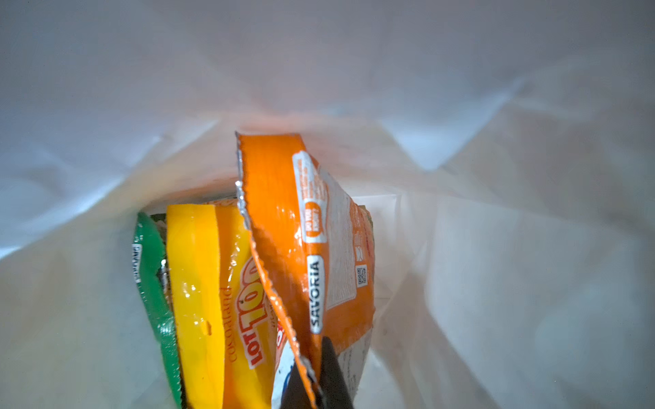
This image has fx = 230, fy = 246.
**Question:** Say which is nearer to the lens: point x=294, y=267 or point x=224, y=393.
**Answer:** Pretty sure it's point x=294, y=267.

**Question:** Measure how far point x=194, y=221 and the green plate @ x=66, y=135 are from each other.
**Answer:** This photo doesn't show any green plate.

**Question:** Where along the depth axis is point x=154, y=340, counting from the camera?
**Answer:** Point x=154, y=340 sits about 16.0 centimetres away.

